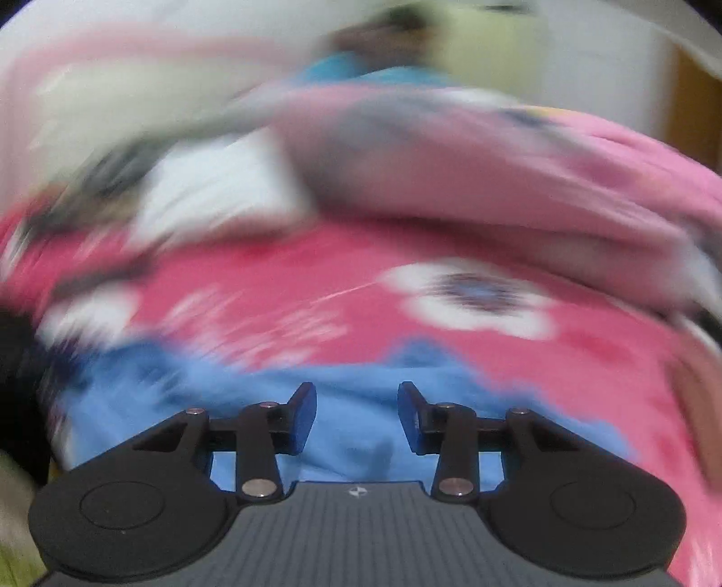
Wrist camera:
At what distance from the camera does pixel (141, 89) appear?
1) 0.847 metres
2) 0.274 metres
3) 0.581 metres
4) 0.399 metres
1
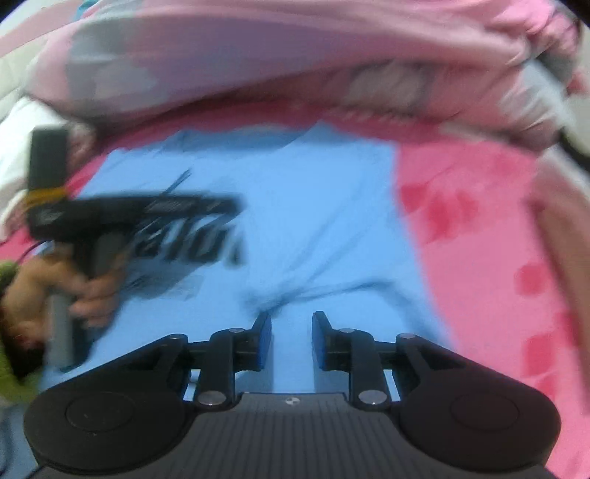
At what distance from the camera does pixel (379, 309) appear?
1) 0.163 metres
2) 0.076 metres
1
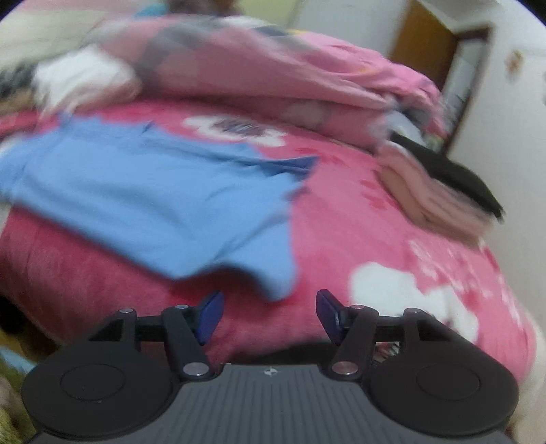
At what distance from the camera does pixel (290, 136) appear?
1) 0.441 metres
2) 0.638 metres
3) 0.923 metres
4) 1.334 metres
2
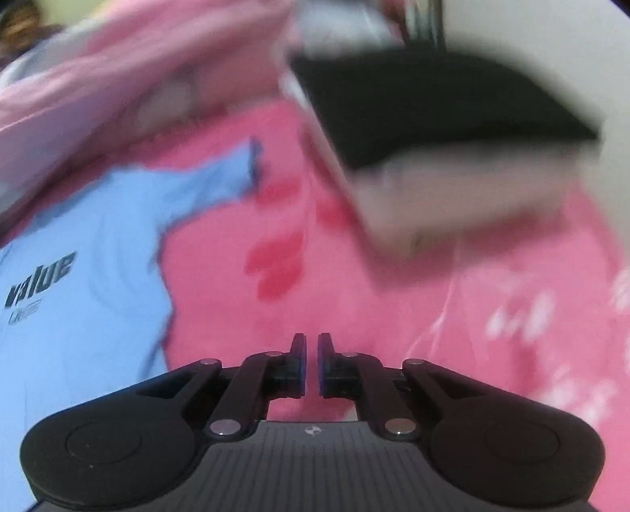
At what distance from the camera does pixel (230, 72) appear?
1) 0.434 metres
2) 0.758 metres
1
